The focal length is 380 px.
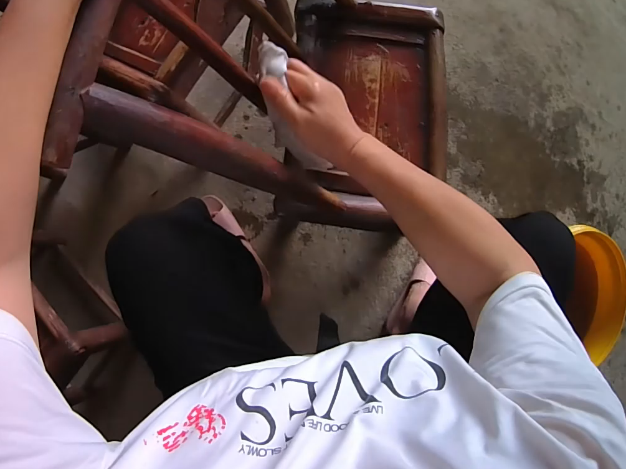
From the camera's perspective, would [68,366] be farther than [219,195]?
No

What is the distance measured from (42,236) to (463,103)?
1.136 metres

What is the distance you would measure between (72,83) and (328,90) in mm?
250

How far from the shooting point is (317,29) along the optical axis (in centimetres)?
54.0

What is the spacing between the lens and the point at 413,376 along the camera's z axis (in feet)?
0.854

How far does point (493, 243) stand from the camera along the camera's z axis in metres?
0.314

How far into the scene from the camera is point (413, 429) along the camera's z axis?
0.706ft

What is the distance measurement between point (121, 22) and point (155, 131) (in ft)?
1.660

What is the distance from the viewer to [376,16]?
0.531 metres

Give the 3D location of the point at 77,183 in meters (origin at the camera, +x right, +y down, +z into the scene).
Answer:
(-0.614, -0.128, 0.868)

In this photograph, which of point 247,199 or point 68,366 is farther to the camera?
point 247,199

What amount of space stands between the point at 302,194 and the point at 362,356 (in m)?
0.212

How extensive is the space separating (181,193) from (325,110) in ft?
1.928

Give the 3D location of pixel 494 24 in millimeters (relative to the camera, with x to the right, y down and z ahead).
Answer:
(526, -517, 833)

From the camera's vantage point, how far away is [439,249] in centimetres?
35.0

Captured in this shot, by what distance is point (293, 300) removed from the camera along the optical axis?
0.839 m

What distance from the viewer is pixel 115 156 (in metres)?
0.851

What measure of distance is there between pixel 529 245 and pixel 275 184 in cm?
33.8

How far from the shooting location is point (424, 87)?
550 millimetres

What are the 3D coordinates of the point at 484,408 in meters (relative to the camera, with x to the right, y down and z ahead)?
(0.114, 0.108, 0.206)
